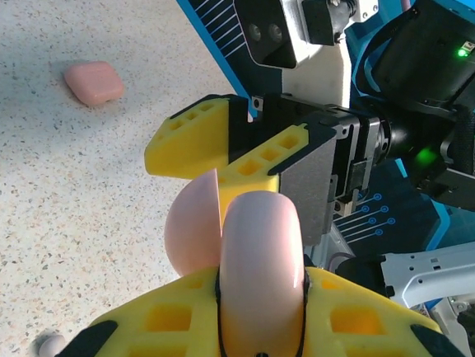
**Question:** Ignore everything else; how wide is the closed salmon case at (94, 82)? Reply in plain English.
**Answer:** Close to 5.5 centimetres.

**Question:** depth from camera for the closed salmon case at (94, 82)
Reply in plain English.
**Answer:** Looks like 32.9 centimetres.

